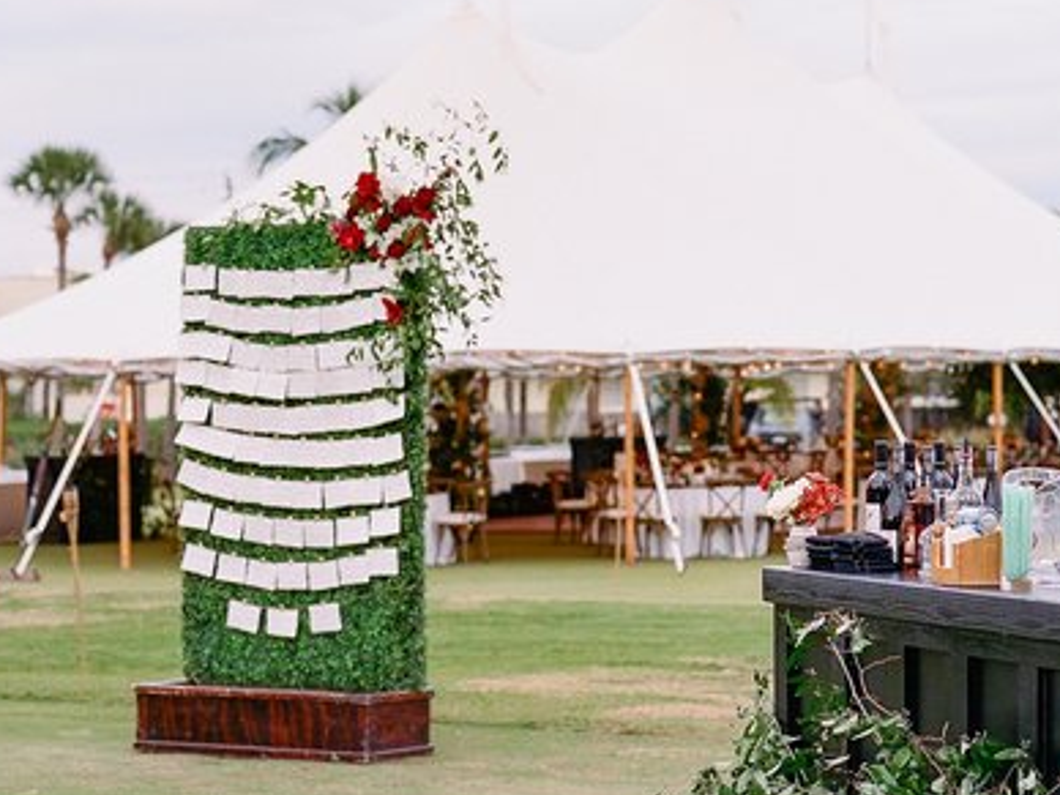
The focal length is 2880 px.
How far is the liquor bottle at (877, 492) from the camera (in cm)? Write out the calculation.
Opposite edges: (887, 443), (892, 555)
Real size ≈ 26.9 cm
Size in the image = √((892 − 887)² + (555 − 443)²) = 112 px
Depth = focal length × real size / size in the image = 2880 × 26.9 / 112 = 691.7 cm
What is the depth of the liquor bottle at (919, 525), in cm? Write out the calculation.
Opposite edges: (922, 486), (911, 576)
Real size ≈ 21.2 cm
Size in the image = √((922 − 911)² + (576 − 486)²) = 91 px
Depth = focal length × real size / size in the image = 2880 × 21.2 / 91 = 670.9 cm
